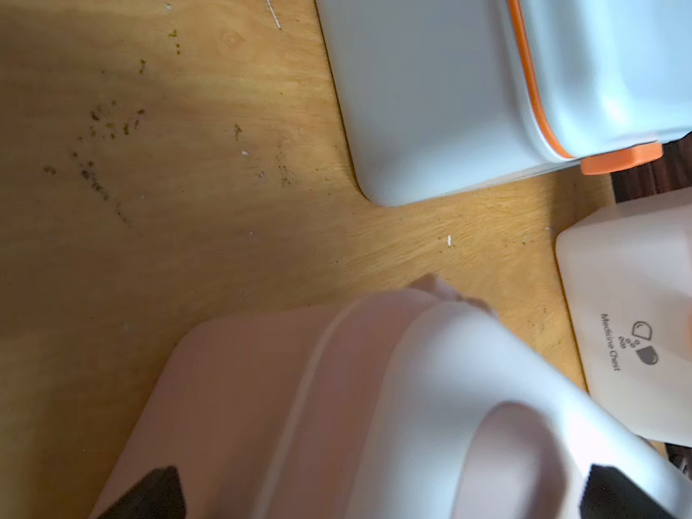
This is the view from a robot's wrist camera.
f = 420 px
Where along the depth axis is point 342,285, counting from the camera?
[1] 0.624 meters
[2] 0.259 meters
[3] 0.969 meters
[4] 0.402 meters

2

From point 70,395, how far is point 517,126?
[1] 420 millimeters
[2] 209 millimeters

2

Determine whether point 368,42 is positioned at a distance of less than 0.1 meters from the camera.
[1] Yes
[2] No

2

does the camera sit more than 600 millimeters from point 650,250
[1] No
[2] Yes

1

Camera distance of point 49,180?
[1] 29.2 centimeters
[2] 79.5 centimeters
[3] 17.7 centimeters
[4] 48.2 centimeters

3

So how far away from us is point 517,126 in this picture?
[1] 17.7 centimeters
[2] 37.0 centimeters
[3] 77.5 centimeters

1

